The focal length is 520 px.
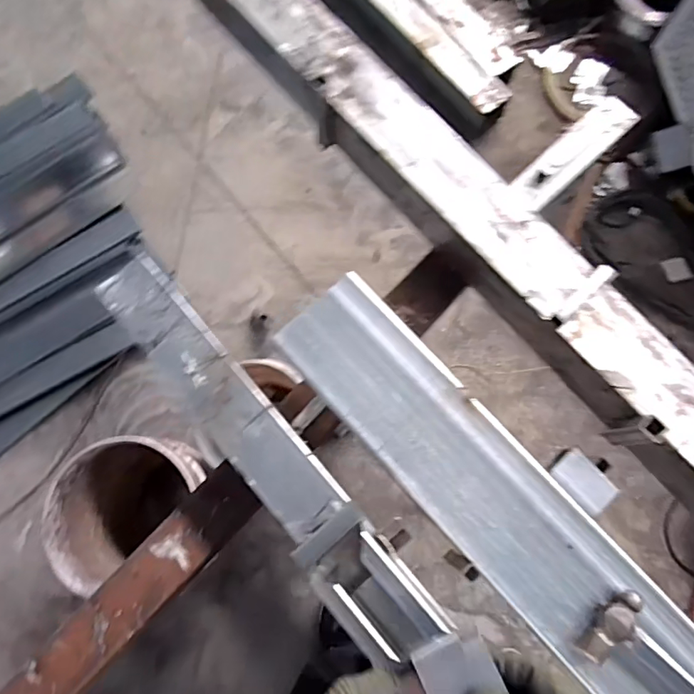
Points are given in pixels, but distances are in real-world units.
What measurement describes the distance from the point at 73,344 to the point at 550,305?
1233 mm

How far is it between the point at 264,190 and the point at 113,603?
1.157m

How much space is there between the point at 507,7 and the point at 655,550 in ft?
5.322

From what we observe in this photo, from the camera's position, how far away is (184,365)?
0.666m

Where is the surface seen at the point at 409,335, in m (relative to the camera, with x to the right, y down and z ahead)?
(0.084, -0.016, 0.699)

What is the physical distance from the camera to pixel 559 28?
5.126 ft

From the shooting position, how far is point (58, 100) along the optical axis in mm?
1427

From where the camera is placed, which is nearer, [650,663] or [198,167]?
[650,663]

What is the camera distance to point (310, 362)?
681 mm

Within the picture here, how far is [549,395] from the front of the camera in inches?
53.83

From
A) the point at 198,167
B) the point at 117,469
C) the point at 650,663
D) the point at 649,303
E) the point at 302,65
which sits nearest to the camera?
the point at 650,663

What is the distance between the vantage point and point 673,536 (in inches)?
51.51

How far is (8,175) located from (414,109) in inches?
48.82

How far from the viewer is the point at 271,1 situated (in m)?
0.769

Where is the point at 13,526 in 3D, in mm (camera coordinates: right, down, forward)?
(-863, 465, 1339)

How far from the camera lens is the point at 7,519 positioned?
134.1cm

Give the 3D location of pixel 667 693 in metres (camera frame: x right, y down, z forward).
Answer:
(0.374, 0.405, 0.605)

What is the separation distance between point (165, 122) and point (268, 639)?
1.471m

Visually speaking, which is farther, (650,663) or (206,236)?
(206,236)

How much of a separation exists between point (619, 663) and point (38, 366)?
142.5 cm

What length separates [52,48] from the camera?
1600mm

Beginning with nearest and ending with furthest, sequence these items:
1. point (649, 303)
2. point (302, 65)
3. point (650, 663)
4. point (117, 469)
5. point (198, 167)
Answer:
point (650, 663)
point (302, 65)
point (117, 469)
point (649, 303)
point (198, 167)

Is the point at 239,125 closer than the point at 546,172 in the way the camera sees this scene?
No
